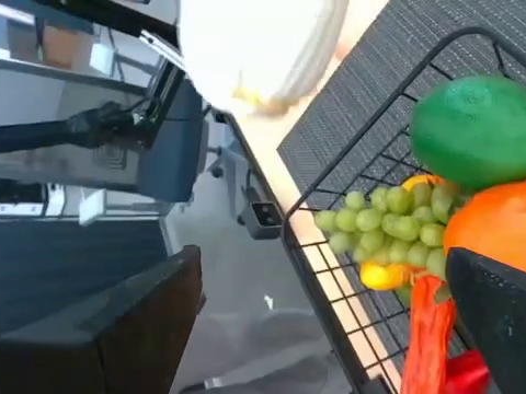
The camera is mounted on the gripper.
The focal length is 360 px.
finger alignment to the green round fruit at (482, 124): 3.7 inches to the right and 1.0 inches up
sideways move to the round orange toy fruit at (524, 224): 4.1 inches to the right
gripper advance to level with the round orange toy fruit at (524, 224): 2.6 inches
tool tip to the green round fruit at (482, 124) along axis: 4.1 inches
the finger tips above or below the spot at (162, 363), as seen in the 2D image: above
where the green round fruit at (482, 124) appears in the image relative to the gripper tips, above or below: above
